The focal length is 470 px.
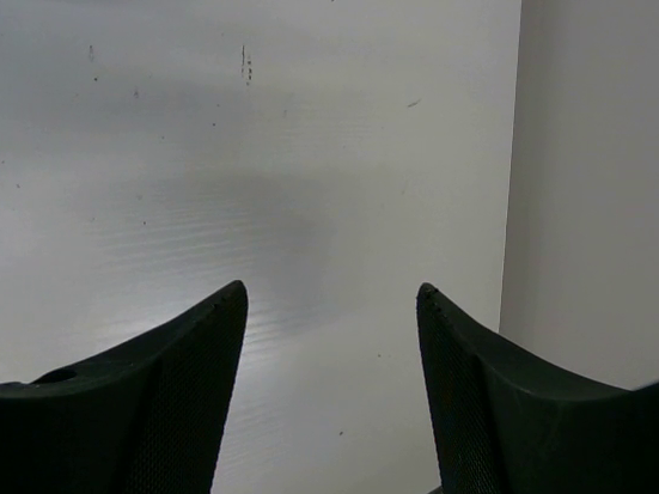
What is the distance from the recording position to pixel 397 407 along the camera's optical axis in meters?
0.35

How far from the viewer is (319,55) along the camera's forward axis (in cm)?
25.9

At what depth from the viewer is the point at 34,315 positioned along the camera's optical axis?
20.5cm

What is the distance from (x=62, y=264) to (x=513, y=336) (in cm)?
36.7

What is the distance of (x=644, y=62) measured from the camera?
12.14 inches

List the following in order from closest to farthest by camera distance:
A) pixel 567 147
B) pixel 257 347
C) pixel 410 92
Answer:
1. pixel 257 347
2. pixel 410 92
3. pixel 567 147

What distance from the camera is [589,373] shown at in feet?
1.24

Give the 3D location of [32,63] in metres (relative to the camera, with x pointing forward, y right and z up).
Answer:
(0.187, -0.117, 0.073)

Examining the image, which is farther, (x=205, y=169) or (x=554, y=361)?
(x=554, y=361)

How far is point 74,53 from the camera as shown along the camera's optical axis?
0.19 metres

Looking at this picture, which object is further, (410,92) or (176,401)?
(410,92)

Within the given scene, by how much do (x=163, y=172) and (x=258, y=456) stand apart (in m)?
0.18

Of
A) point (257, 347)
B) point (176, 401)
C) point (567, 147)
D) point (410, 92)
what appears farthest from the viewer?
point (567, 147)

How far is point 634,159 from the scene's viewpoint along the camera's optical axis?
1.063 feet

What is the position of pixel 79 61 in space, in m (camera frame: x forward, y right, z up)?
(0.195, -0.104, 0.077)

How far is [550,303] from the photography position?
1.299ft

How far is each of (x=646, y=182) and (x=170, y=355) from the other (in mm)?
349

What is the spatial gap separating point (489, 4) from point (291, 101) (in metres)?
0.18

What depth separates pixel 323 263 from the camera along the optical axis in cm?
28.7

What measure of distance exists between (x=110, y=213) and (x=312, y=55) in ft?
0.44

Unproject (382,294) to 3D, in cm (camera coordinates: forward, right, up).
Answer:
(32.2, 3.6, -3.3)

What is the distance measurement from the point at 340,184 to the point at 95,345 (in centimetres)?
15.4

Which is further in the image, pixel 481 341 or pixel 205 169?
pixel 205 169
